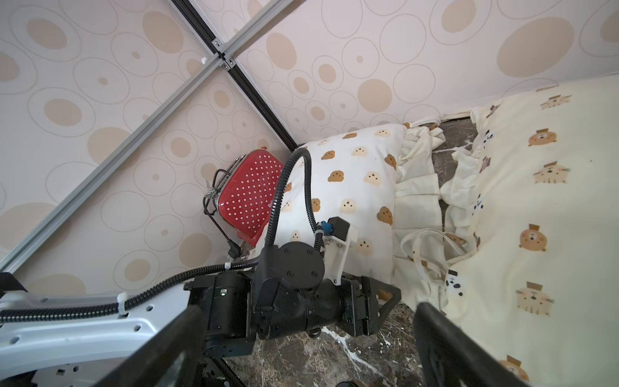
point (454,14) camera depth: 44.4 centimetres
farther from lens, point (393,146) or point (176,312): Point (393,146)
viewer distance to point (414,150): 52.0 centimetres
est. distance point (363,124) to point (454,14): 34.9 centimetres
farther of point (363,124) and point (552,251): Point (363,124)
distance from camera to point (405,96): 61.6 centimetres
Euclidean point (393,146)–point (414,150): 4.8 centimetres
